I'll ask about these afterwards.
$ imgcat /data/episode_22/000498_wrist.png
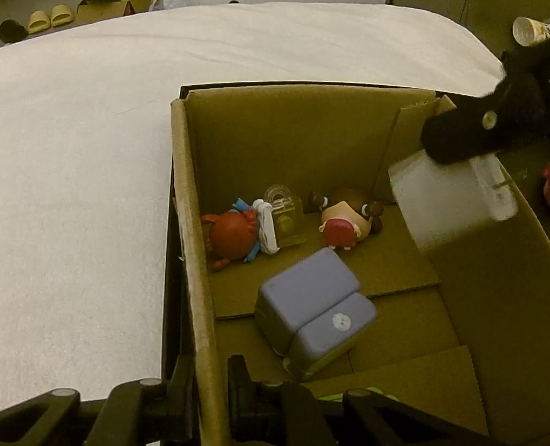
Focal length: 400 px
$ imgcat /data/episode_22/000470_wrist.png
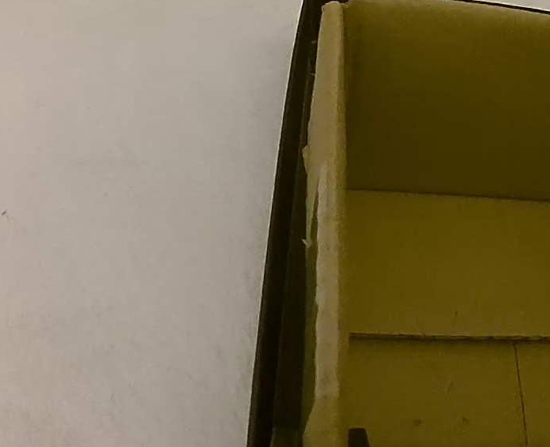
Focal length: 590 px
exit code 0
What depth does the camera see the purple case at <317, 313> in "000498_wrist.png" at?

About 17.6 cm from the camera.

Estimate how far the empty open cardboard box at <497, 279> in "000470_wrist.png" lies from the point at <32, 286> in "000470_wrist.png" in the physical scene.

Straight line: 19.5 cm.

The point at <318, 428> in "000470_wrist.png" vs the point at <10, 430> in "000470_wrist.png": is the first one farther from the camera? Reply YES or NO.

NO

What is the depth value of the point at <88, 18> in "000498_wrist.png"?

I'd say 122.3 cm.

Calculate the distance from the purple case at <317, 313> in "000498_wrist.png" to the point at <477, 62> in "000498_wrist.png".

roughly 49.1 cm

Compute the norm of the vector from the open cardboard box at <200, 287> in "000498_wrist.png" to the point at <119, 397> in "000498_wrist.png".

approx 4.5 cm

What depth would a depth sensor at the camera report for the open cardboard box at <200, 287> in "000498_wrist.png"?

Somewhere near 11.8 cm.

